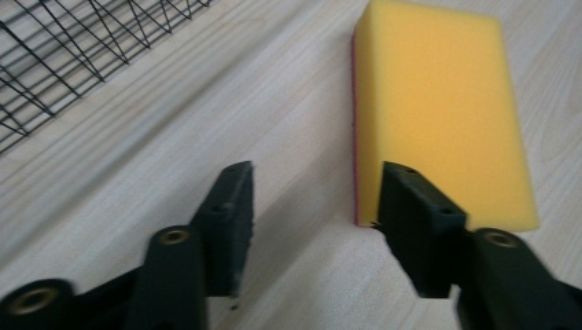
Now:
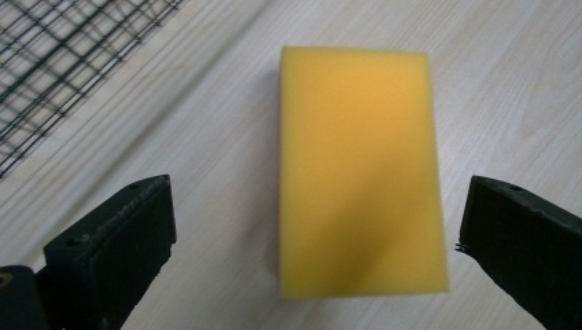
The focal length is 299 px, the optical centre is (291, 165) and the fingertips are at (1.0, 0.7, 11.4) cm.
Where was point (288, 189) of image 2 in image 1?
[383, 128]
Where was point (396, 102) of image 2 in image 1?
[475, 54]
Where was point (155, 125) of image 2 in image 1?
[234, 67]
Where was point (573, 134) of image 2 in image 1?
out of view
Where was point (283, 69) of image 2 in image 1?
[371, 17]
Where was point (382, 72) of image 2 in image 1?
[461, 28]
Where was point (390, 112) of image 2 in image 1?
[471, 62]
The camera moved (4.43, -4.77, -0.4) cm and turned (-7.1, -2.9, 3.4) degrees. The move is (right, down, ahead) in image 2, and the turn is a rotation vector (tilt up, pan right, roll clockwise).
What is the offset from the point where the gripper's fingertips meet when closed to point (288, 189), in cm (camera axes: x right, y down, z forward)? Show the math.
Match in image 1: (383, 128)
Lens distortion: small
Corrected for the turn = (383, 128) rotated by (7.1, 2.9, -3.4) degrees = (399, 82)
Shift in x = 399 - 288 = 111 px
Pixels from centre = 399 - 291 = 108 px
Depth = (focal length · move right - pixels from centre · move ahead) / shift = (299 · 4.43 - 108 · (-0.4)) / 111 = (1324.57 - (-43.2)) / 111 = 1367.77 / 111 = 12.3 cm
Right of the camera = (x - centre x) · depth / focal length = (288 - 291) · 12.3 / 299 = -0.1 cm
Down from the camera = (y - centre y) · depth / focal length = (189 - 165) · 12.3 / 299 = 1.0 cm
From the fingertips = (right, down, depth) - fingertips = (-0.1, 1.0, 12.3) - (1.0, 0.7, 11.4) = (-1.1, 0.3, 0.9) cm
Between the fingers? maybe
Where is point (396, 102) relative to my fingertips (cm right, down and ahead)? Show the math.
Match in image 1: (475, 54)
Lens distortion: small
Corrected for the turn = (475, 54) rotated by (7.1, 2.9, -3.4) degrees = (500, -8)
Shift in y = -8 - 102 = -110 px
Pixels from centre = -8 - 165 = -173 px
Depth = (focal length · move down - pixels from centre · move ahead) / shift = (299 · (-4.77) - (-173) · (-0.4)) / (-110) = (-1426.23 - 69.2) / (-110) = -1495.43 / (-110) = 13.6 cm
Right of the camera = (x - centre x) · depth / focal length = (396 - 291) · 13.6 / 299 = 4.8 cm
Down from the camera = (y - centre y) · depth / focal length = (102 - 165) · 13.6 / 299 = -2.9 cm
From the fingertips = (right, down, depth) - fingertips = (4.8, -2.9, 13.6) - (1.0, 0.7, 11.4) = (3.8, -3.6, 2.2) cm
Between the fingers? no
